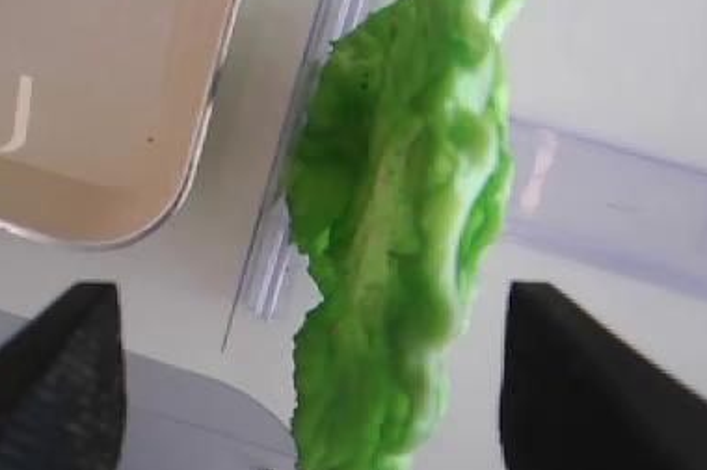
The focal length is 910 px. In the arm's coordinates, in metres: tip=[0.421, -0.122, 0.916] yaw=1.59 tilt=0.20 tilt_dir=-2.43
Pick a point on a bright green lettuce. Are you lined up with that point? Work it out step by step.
Bright green lettuce: at (402, 162)
Spot straight below the gripper: (366, 150)
Offset right in the picture ≈ 0.011 m
Offset up in the picture ≈ 0.020 m
Picture right, in the arm's axes = (cos(yaw), sin(yaw)) = (cos(1.59), sin(1.59)) = (-0.019, 1.000)
Picture up, in the arm's axes = (-sin(yaw), cos(yaw)) = (-1.000, -0.019)
Move = offset right × picture right + offset up × picture up = 0.011 × (-0.019, 1.000) + 0.020 × (-1.000, -0.019) = (-0.020, 0.011) m
New position = tip + move = (0.421, -0.122) + (-0.020, 0.011) = (0.401, -0.111) m
Length of the move = √((-0.020)² + 0.011²) = 0.023 m
Lined up (within 0.02 m)? 0.023 ≥ 0.02, so no
